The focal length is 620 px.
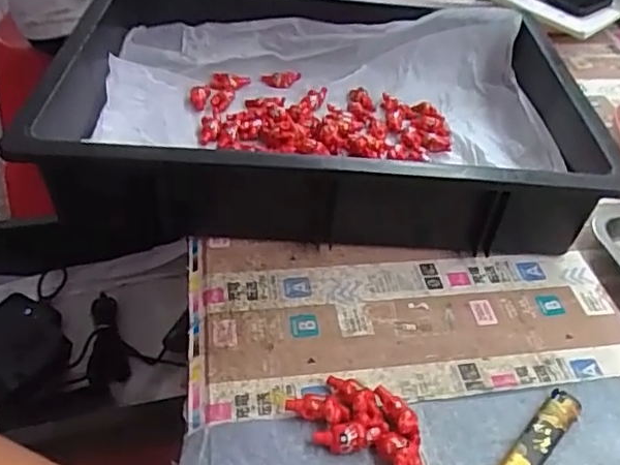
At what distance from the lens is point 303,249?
1.647ft

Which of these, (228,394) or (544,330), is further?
(544,330)

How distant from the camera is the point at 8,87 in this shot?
1399mm

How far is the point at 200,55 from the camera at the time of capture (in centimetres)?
66.7

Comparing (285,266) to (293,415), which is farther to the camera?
(285,266)

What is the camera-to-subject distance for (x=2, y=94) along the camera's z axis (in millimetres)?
1426

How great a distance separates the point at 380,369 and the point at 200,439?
124 millimetres

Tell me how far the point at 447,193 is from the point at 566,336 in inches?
5.35

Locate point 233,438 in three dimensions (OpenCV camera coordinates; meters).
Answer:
(-0.045, 0.122, 0.372)

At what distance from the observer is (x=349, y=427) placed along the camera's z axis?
14.47 inches

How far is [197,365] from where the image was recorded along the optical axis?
0.417 metres

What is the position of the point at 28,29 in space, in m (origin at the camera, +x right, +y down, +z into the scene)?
(-0.560, -0.404, 1.233)

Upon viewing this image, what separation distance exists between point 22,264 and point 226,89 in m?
0.350

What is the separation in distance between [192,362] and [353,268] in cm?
14.2

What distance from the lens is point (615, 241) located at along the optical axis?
1.684 feet

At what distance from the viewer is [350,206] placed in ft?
1.497

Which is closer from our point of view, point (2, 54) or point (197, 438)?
point (197, 438)

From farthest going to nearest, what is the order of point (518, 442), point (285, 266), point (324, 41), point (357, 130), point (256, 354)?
point (324, 41) → point (357, 130) → point (285, 266) → point (256, 354) → point (518, 442)

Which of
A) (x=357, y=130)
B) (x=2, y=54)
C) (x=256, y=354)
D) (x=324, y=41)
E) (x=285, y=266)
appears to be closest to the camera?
(x=256, y=354)

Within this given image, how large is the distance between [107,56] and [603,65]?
1.979 feet

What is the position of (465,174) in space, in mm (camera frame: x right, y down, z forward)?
(111, -42, 435)

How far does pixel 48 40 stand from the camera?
1.253 meters

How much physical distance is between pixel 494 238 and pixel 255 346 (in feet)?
0.663
